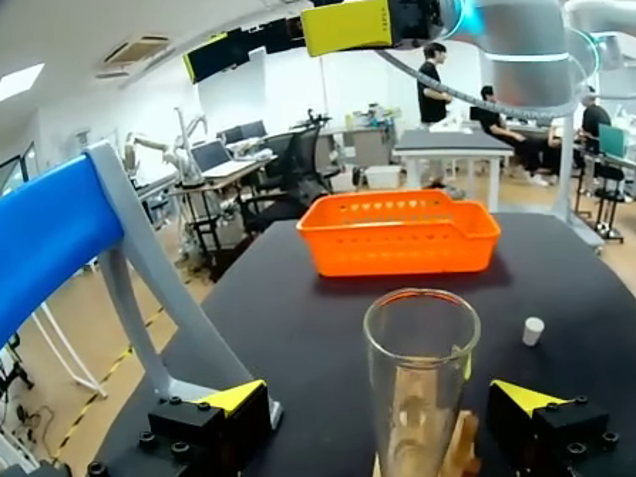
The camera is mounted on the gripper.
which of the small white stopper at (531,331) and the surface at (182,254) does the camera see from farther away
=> The surface at (182,254).
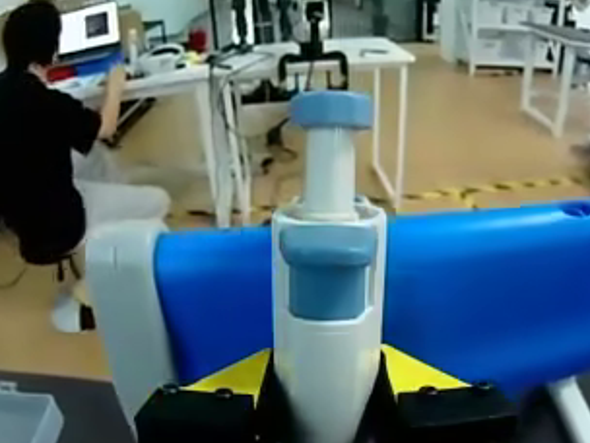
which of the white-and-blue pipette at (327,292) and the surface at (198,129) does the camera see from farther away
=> The surface at (198,129).
